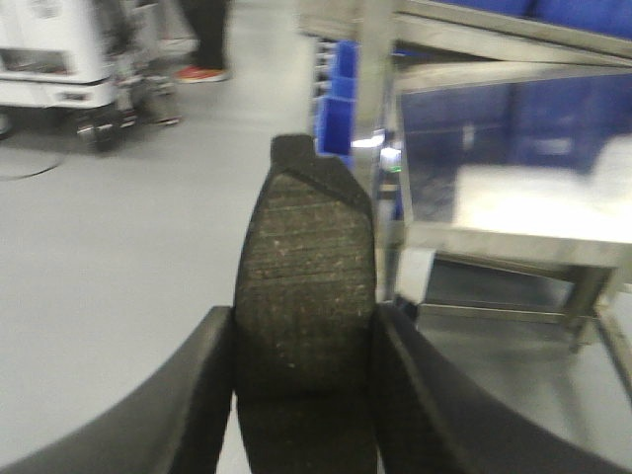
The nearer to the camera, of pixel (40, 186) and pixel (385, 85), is pixel (385, 85).
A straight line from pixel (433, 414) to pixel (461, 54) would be 0.991 meters long.
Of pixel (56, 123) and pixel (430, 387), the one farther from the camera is pixel (56, 123).
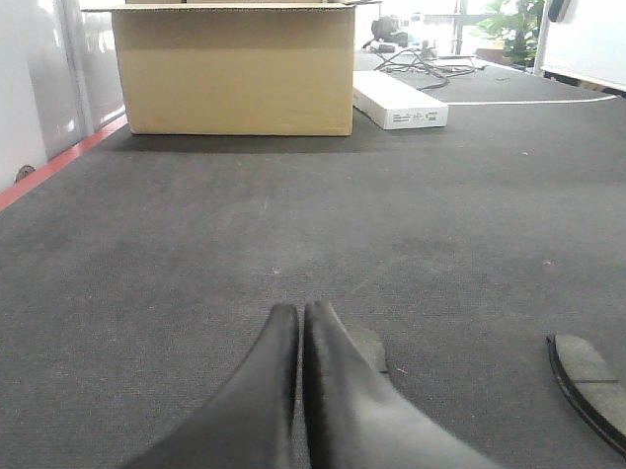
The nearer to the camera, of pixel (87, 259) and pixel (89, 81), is pixel (87, 259).
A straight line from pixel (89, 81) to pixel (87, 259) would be 0.707 meters long.
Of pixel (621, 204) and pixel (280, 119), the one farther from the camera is pixel (280, 119).
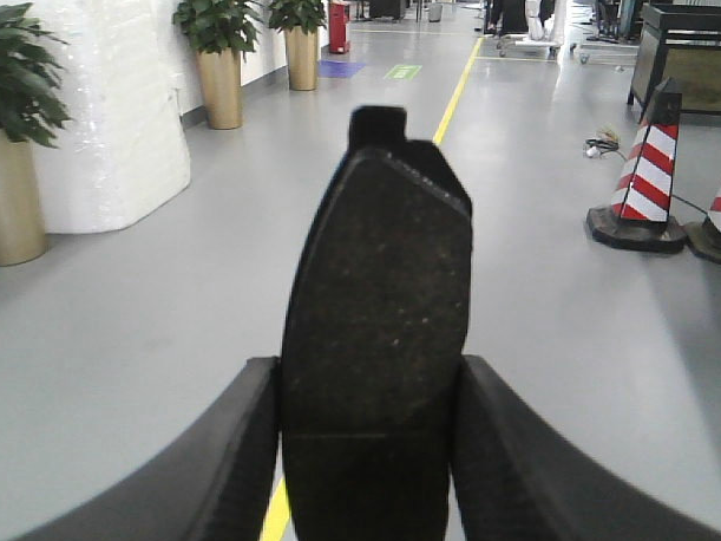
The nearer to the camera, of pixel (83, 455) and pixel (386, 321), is pixel (386, 321).
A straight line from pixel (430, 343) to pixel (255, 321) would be 1.894 meters long.
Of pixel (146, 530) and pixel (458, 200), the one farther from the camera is pixel (458, 200).
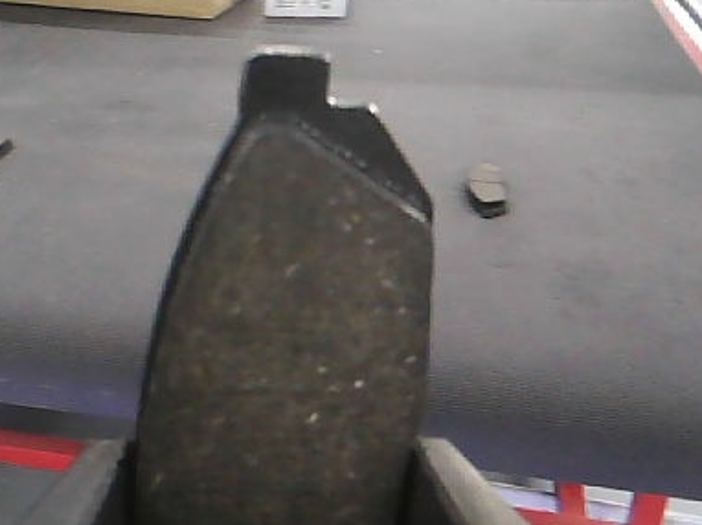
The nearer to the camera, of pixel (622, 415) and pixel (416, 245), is pixel (416, 245).
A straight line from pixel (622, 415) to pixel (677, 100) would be 0.704 meters long.
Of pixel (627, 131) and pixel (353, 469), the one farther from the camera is pixel (627, 131).
